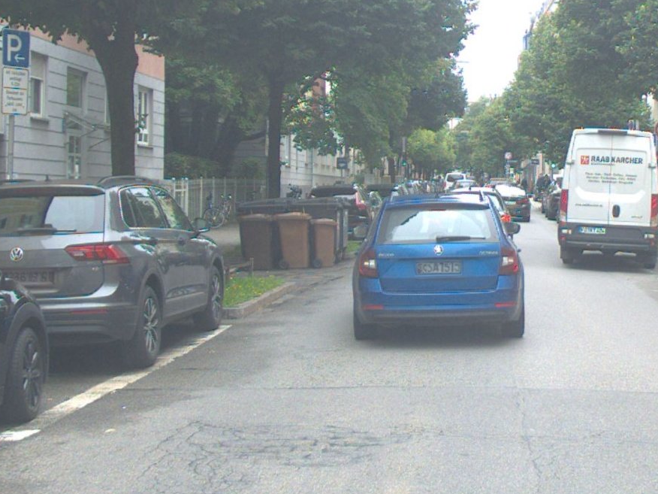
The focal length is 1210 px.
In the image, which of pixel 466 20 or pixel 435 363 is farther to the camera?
pixel 466 20

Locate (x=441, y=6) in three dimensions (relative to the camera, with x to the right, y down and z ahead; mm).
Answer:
(2509, -5159, 27025)

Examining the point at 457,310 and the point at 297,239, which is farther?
the point at 297,239

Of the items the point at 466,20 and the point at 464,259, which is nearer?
the point at 464,259

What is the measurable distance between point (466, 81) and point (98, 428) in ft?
201

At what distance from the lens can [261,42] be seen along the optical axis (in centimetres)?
2610

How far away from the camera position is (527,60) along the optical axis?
66.9m

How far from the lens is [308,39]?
26.3 m

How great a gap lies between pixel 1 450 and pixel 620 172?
17.6 metres

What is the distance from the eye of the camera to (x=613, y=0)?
30.1m

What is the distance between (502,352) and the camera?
37.3 feet

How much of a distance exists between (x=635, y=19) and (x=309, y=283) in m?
11.8

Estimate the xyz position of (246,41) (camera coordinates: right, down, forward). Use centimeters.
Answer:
(-175, -418, 2608)

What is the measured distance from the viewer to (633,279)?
20867 mm

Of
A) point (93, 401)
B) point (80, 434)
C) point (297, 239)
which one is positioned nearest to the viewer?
point (80, 434)

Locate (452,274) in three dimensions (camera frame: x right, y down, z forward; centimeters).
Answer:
(117, 24, 1141)

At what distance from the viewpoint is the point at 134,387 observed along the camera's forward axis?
9.95 metres

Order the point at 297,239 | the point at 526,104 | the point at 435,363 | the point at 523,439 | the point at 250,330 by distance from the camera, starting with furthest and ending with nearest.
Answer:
the point at 526,104 → the point at 297,239 → the point at 250,330 → the point at 435,363 → the point at 523,439

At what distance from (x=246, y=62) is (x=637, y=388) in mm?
19364

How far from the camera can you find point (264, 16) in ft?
82.4

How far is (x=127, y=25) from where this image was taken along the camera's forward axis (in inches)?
672

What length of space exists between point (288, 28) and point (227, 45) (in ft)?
4.43

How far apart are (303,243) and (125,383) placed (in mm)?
14198
